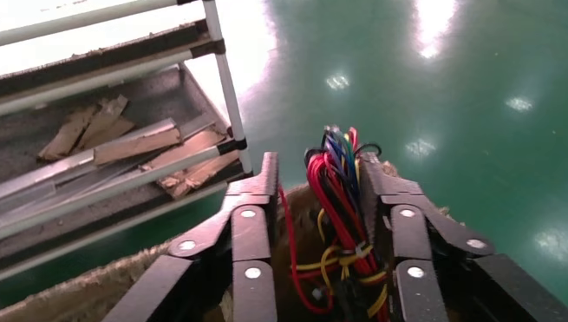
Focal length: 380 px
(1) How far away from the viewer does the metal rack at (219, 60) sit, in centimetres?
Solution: Around 84.7 cm.
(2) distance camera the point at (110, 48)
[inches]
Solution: Around 28.9 in.
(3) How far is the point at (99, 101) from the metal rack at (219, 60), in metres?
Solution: Around 0.702 m.
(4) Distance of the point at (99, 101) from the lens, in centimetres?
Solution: Around 133.7 cm.
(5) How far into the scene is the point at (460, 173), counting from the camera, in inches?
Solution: Around 54.2 in.
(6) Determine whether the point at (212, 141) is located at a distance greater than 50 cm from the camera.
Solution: Yep.
